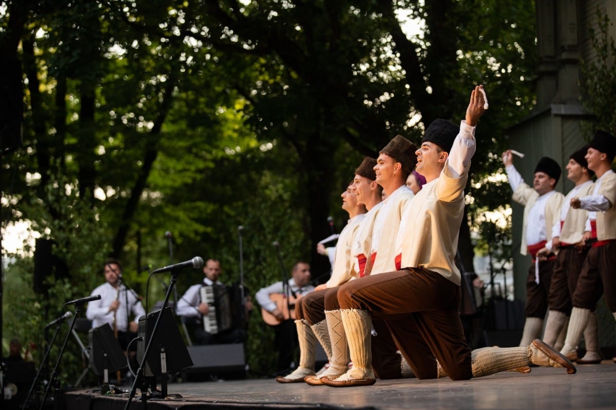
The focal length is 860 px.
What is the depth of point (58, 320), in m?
8.559
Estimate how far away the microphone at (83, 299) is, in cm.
722.3
